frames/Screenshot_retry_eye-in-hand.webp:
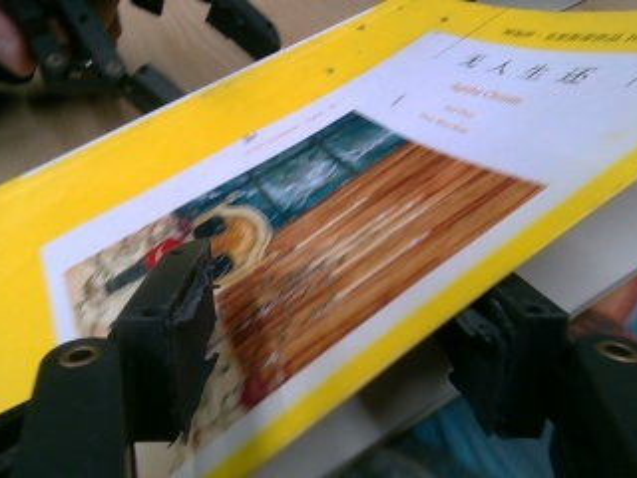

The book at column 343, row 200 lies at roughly 13.0 centimeters from the camera.
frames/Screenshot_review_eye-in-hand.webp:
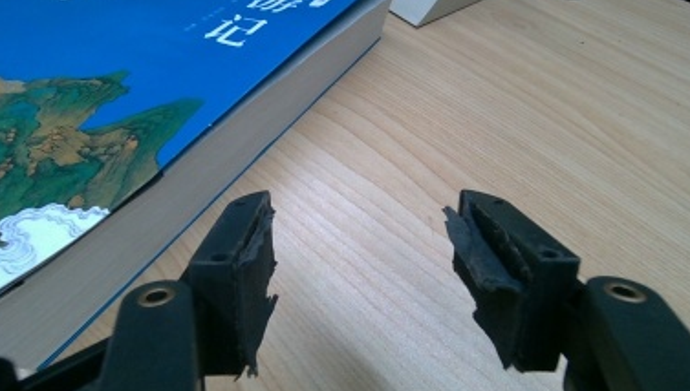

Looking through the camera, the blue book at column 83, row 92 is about 14.5 centimeters away.
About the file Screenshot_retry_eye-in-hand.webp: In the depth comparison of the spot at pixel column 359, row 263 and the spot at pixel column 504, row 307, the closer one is the spot at pixel column 504, row 307.
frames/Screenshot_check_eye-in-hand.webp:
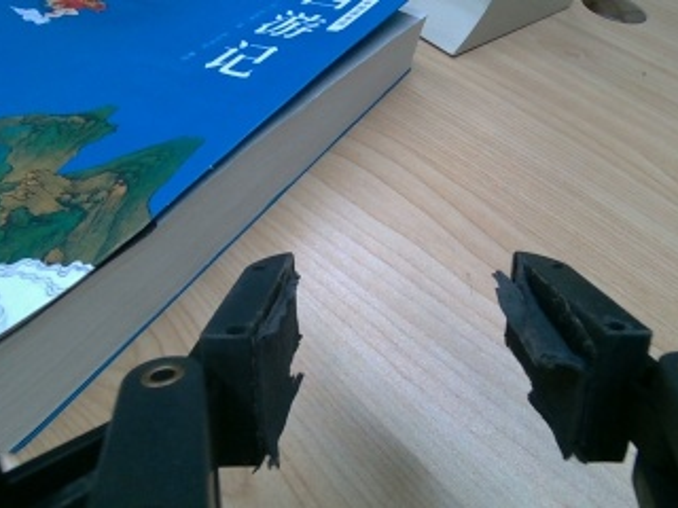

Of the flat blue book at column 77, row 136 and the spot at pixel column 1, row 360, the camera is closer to the spot at pixel column 1, row 360.
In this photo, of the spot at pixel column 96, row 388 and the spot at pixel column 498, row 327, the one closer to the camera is the spot at pixel column 96, row 388.
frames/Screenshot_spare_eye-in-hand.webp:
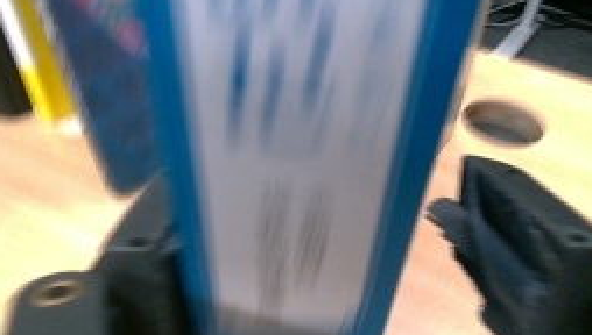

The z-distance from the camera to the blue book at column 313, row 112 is 6.2 centimeters.
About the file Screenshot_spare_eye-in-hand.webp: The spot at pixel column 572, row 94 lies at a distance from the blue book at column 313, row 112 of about 34.2 centimeters.
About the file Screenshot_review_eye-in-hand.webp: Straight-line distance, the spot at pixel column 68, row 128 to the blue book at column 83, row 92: 2.0 centimeters.
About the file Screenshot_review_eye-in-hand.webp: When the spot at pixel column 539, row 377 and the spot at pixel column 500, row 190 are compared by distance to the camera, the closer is the spot at pixel column 539, row 377.
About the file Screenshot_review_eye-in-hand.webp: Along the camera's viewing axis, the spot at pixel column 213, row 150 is 14.5 centimeters out.
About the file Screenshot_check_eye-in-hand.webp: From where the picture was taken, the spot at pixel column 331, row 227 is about 18.0 centimeters away.
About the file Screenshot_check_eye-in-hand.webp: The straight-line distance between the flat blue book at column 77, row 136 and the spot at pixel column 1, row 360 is 7.6 centimeters.
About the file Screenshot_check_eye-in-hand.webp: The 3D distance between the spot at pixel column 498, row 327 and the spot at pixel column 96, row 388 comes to 12.8 centimeters.
